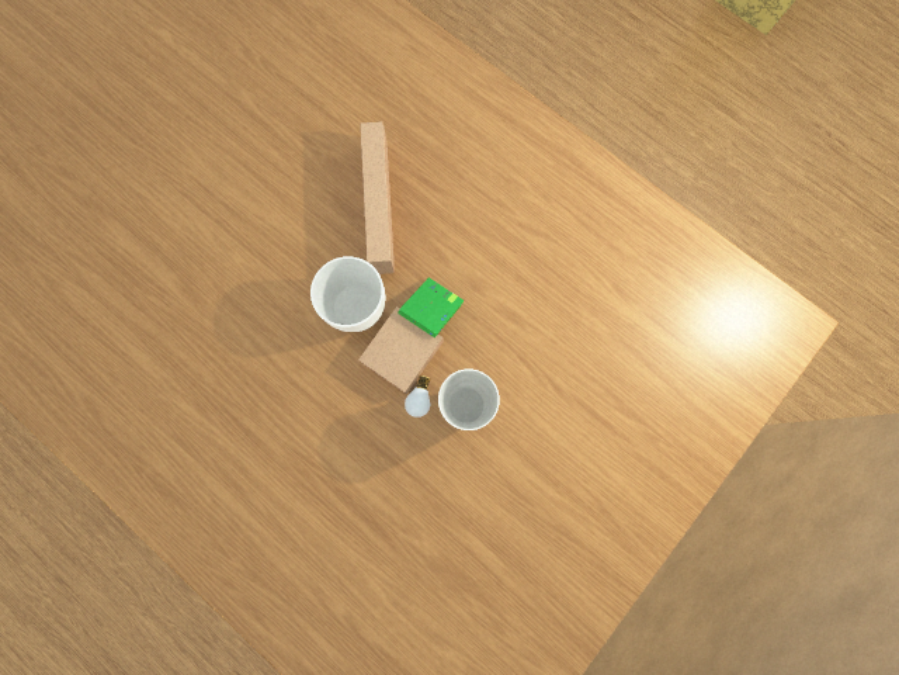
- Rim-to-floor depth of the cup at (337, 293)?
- 0.08m.
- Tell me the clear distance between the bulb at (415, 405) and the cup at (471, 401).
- 0.02m.
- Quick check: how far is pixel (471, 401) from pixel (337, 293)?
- 0.24m.
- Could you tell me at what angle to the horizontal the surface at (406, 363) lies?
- 0 deg.
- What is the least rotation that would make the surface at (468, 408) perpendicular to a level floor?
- 90 deg.
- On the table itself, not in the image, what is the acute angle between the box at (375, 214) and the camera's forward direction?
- 5 deg.
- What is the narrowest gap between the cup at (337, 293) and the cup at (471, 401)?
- 0.12m.
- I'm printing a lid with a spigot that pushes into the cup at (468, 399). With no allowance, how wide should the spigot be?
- 0.07m.
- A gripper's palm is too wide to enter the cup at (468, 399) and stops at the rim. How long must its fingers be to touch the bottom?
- 0.09m.
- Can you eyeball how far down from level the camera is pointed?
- 79 deg.
